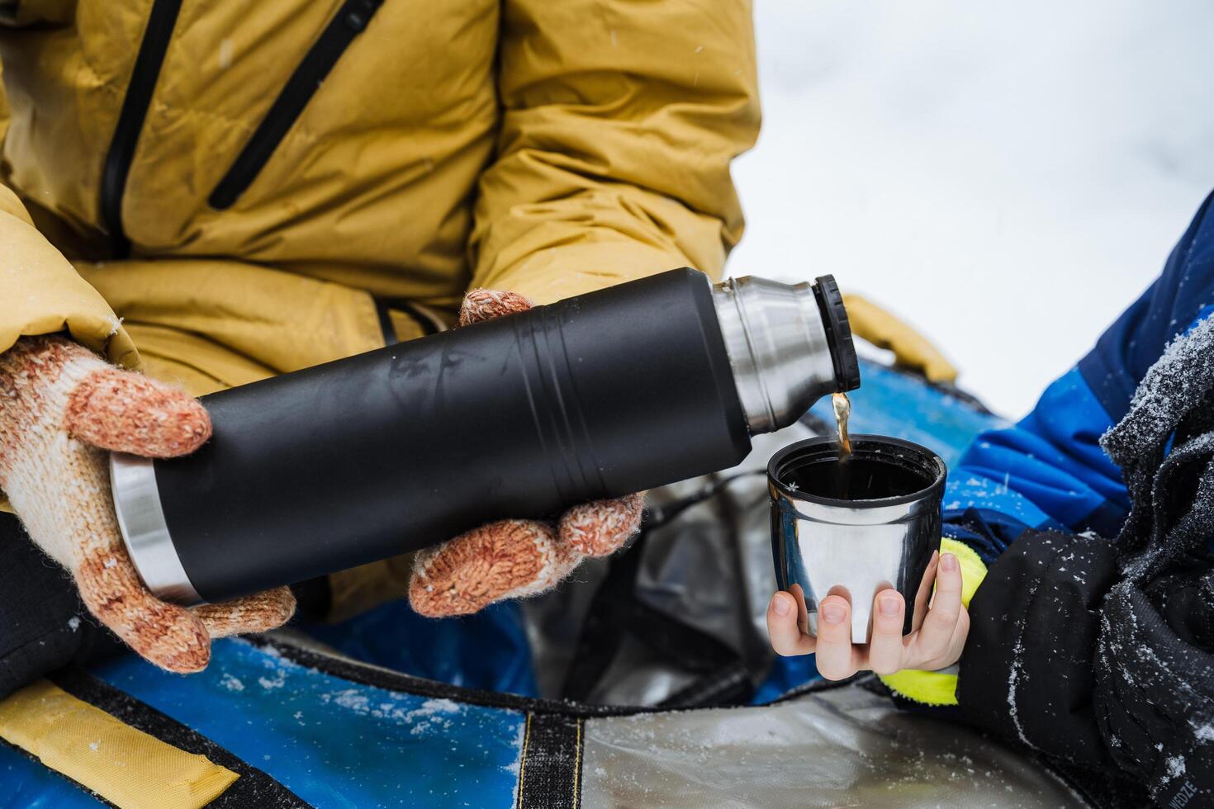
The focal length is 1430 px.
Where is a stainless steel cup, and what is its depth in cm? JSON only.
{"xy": [855, 522], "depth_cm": 55.6}
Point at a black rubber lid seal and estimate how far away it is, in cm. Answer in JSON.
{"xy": [838, 333], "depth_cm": 54.0}
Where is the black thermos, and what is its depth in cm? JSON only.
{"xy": [481, 427], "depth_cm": 54.7}
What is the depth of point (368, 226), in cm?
82.2
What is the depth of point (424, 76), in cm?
77.9
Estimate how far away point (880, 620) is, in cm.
58.5
